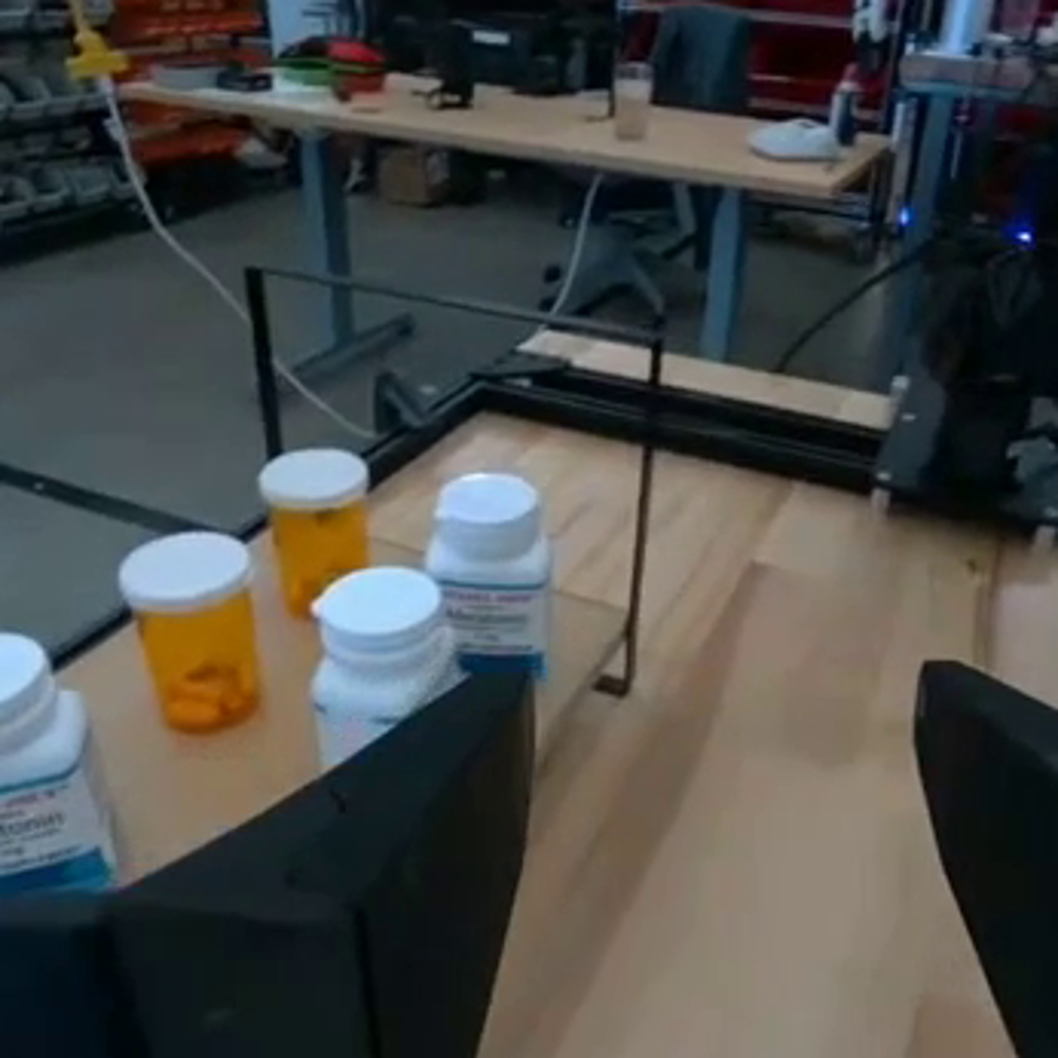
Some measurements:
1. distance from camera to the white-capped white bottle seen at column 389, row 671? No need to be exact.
32 cm.
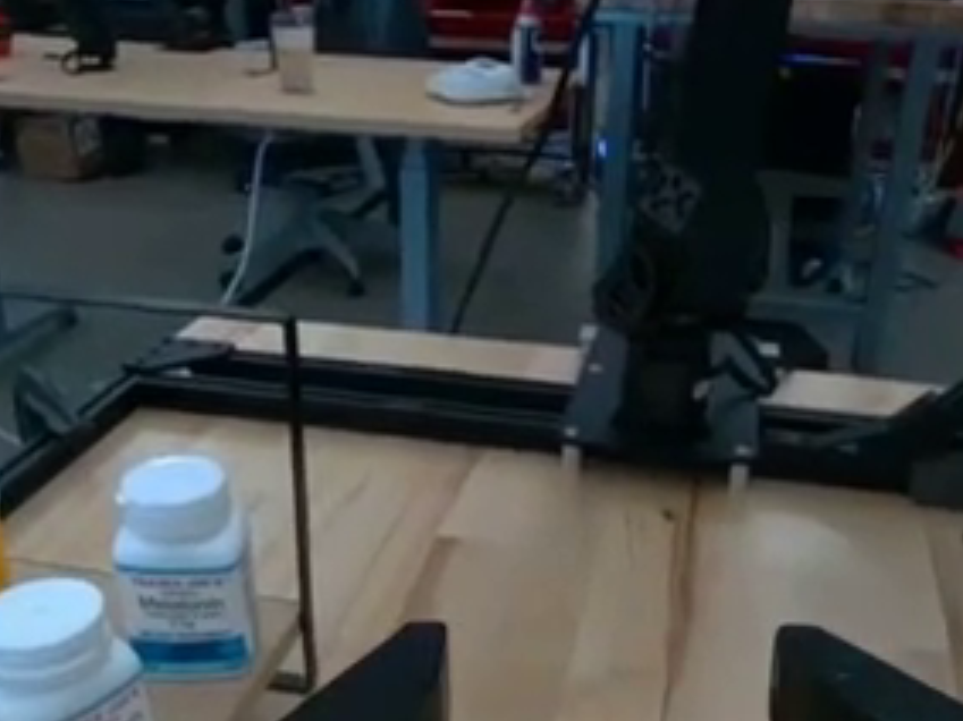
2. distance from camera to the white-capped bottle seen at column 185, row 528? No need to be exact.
41 cm.
